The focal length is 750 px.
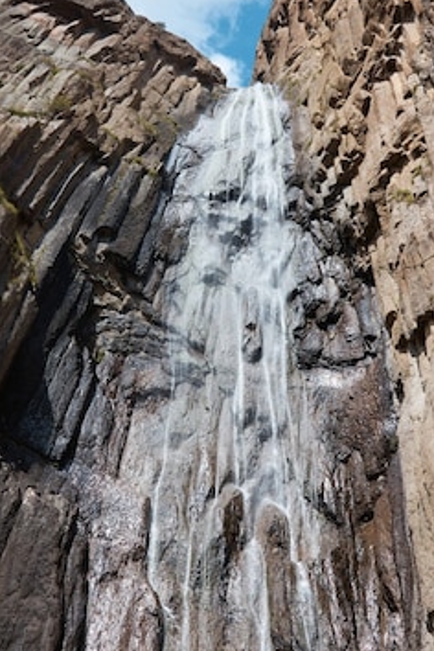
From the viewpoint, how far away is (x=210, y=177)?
1454 inches

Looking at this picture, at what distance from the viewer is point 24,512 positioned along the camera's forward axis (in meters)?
22.2

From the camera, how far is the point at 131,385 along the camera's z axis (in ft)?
89.2

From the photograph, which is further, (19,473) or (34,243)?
(34,243)

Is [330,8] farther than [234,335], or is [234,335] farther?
[330,8]

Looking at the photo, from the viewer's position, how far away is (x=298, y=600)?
21561 mm

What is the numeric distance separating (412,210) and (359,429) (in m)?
7.65

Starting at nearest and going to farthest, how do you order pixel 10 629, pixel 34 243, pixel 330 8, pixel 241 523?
pixel 10 629 < pixel 241 523 < pixel 34 243 < pixel 330 8

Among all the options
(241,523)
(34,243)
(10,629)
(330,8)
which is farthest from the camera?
(330,8)

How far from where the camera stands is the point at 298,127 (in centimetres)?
3900

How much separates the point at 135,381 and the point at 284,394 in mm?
5378

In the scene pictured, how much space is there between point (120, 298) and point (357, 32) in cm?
1792

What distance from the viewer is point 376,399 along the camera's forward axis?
25718 millimetres

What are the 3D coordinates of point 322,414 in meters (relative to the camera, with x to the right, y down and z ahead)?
(3.62, 3.03, 26.36)

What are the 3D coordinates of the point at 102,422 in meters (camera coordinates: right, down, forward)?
(-3.93, 3.26, 25.86)

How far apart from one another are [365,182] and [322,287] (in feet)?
14.7

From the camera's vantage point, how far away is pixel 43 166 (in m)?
29.6

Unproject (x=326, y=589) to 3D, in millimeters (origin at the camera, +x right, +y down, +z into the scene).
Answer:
(3033, 7315, 21743)

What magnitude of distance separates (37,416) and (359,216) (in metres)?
14.5

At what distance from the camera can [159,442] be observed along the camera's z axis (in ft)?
84.0

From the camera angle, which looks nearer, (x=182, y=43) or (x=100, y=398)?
(x=100, y=398)

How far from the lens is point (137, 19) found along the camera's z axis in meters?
44.0

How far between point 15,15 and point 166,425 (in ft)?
84.3
